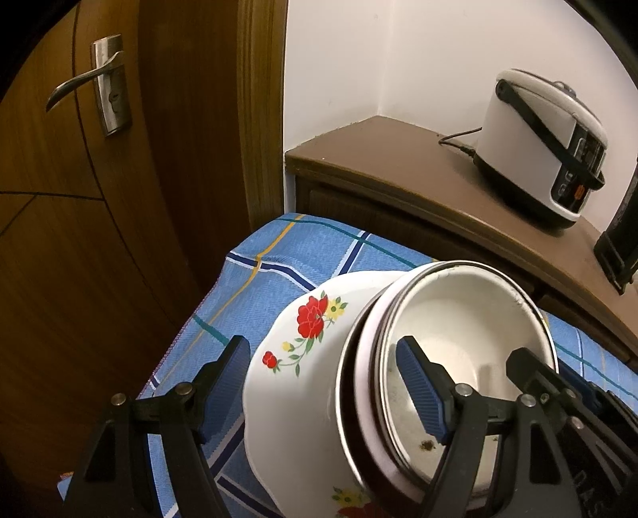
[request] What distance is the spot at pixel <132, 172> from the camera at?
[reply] 0.27 metres
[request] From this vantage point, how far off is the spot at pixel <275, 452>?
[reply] 0.10 metres
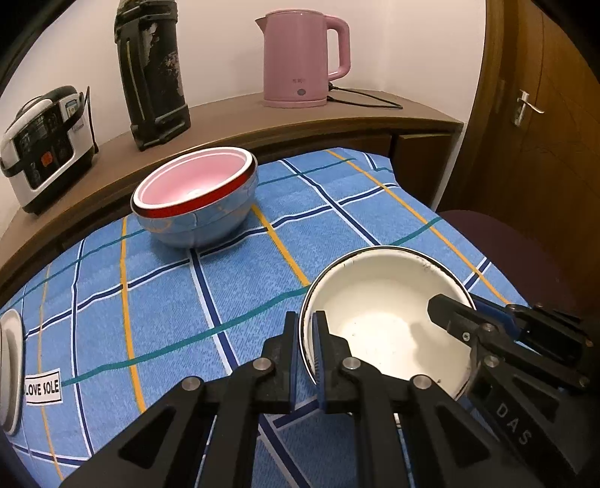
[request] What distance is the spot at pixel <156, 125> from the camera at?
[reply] 0.27 metres
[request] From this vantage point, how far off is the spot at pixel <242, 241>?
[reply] 0.21 metres
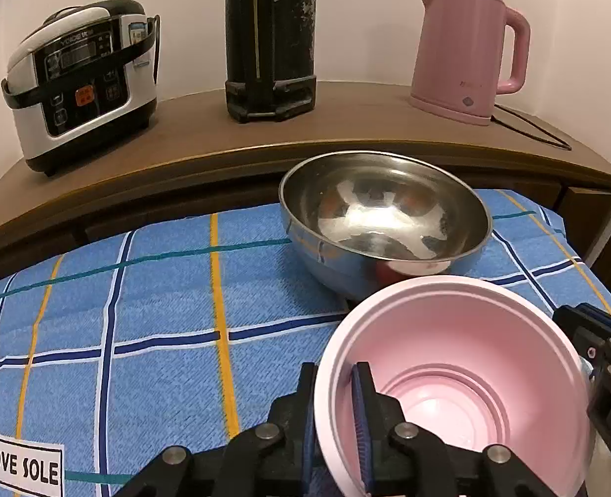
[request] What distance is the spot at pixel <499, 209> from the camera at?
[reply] 0.28 metres
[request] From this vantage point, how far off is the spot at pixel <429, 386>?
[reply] 0.13 metres
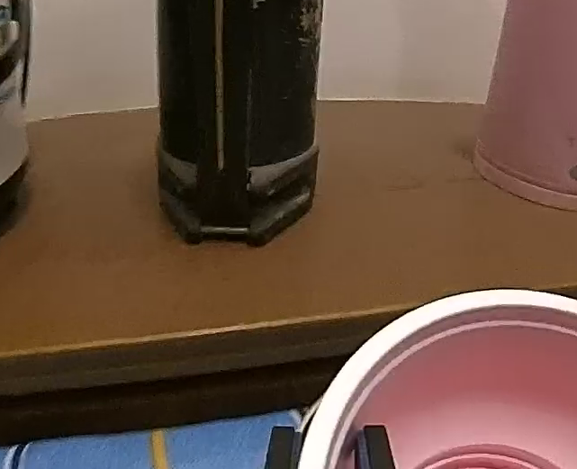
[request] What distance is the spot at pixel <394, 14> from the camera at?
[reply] 0.62 metres
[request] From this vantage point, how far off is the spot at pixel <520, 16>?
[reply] 0.41 metres
